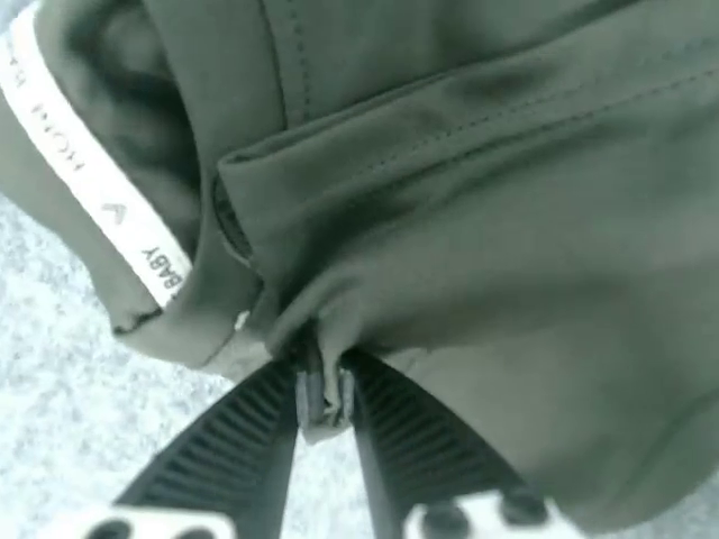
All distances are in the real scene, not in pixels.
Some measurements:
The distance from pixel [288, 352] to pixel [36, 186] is 0.063 meters.
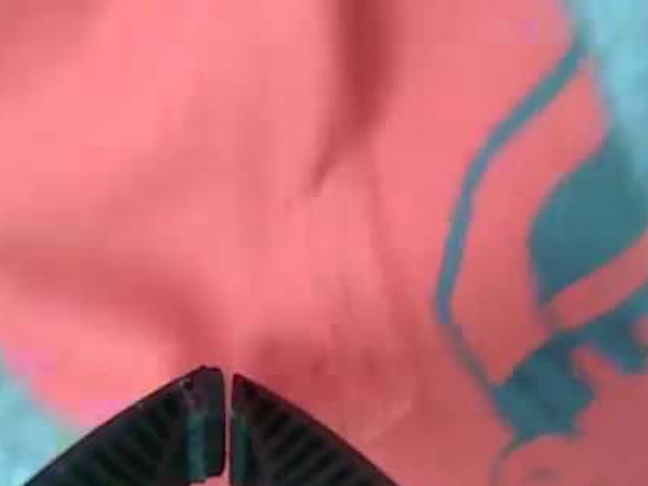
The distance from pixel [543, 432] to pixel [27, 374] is 0.117 meters.
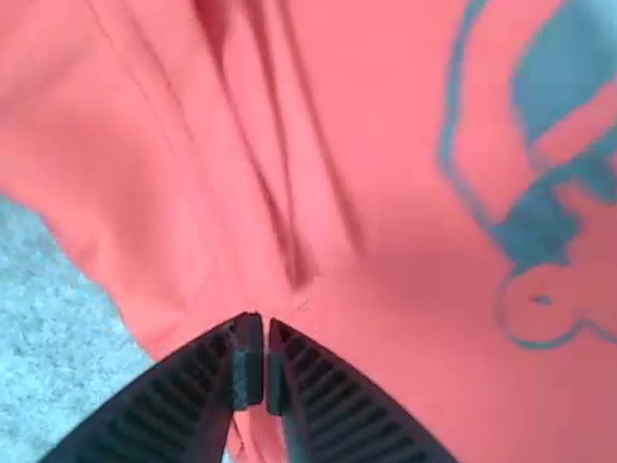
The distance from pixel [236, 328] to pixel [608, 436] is 0.122 meters.
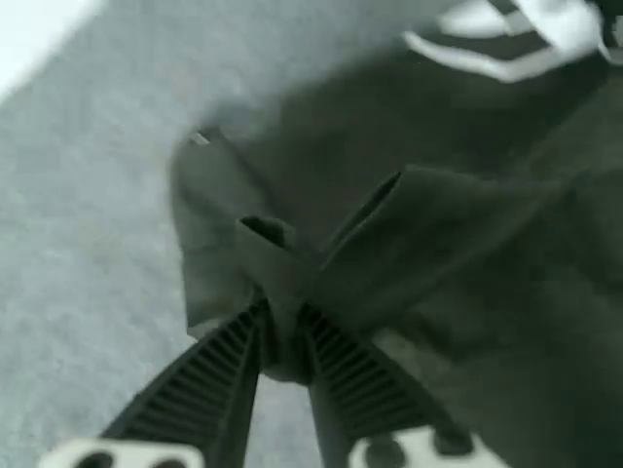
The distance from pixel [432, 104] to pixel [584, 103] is 0.063 meters.
